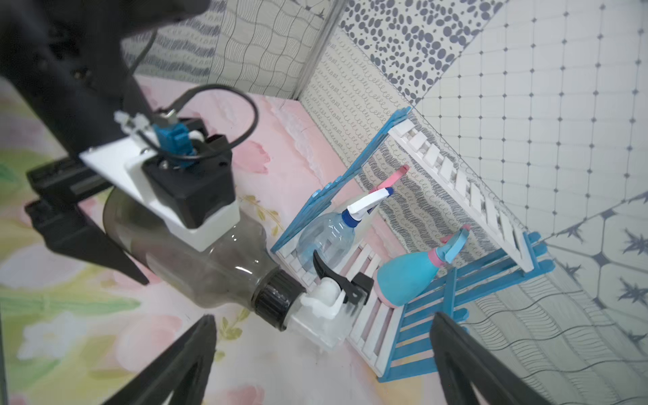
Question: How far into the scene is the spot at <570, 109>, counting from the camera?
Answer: 0.434 metres.

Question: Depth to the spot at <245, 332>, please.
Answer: 0.335 metres.

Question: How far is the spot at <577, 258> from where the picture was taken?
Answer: 0.462 metres.

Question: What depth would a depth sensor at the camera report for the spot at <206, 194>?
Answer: 0.111 metres.

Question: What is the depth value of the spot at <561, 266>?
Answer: 0.479 metres.

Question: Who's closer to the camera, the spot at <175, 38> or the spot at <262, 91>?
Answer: The spot at <175, 38>.

